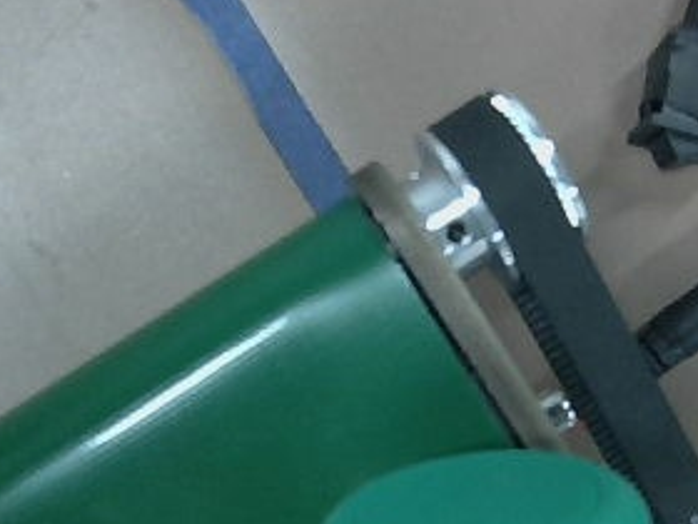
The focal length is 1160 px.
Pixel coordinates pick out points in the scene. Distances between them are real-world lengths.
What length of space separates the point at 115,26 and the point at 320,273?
9.4 cm

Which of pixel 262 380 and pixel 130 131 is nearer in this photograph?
pixel 262 380

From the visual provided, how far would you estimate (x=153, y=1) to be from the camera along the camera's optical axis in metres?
0.23

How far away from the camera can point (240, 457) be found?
16.3 centimetres

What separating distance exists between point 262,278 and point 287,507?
0.108ft

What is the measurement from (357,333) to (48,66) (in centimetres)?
10.4

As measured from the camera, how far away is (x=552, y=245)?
16.7 centimetres

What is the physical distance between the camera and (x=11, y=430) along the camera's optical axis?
0.545 ft

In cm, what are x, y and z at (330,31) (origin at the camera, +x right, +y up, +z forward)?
(-0.4, 4.5, 23.5)

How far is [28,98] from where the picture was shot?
0.767ft

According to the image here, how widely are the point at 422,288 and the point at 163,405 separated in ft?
0.13

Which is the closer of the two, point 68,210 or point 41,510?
point 41,510

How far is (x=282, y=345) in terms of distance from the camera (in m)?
0.16

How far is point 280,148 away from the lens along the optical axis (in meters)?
0.23

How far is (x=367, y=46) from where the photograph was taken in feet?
0.77

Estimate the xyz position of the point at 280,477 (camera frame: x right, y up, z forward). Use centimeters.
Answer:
(-1.0, -3.1, 16.3)

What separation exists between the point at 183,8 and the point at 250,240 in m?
0.05

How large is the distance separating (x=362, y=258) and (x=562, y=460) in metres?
0.04

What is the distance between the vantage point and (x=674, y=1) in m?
0.24

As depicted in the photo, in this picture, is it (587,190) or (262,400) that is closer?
(262,400)

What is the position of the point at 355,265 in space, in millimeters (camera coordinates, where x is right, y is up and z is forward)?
(1, -1, 164)
